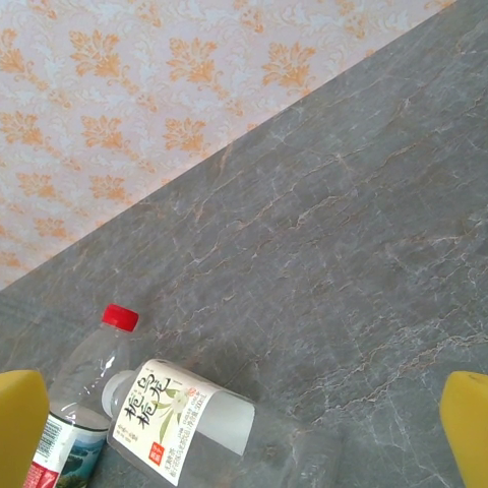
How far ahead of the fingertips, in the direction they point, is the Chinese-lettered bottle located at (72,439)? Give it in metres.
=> 0.148 metres
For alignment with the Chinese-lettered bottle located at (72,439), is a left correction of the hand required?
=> Yes
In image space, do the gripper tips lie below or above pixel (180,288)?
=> Below
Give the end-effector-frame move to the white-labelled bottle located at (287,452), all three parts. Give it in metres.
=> Right by 0.027 metres, down by 0.156 metres, forward by 0.096 metres
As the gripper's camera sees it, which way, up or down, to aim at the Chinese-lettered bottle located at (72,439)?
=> Down
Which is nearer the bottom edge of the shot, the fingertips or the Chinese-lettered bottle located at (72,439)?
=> The Chinese-lettered bottle located at (72,439)
